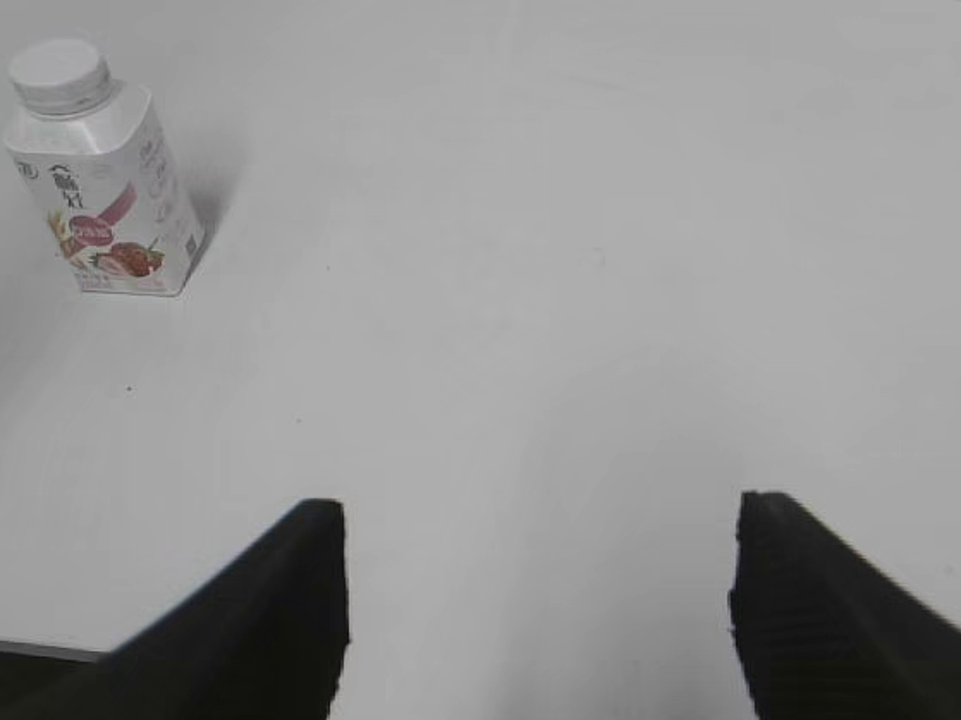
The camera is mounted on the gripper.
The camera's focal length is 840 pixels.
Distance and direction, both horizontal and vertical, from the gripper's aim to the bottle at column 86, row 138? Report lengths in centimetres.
19.9 centimetres to the left; 1.5 centimetres up
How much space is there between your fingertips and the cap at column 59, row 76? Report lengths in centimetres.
around 36.1 centimetres
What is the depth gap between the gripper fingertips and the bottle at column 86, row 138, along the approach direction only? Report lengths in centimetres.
around 29.5 centimetres
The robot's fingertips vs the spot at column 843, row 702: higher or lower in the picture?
higher
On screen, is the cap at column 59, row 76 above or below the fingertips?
above
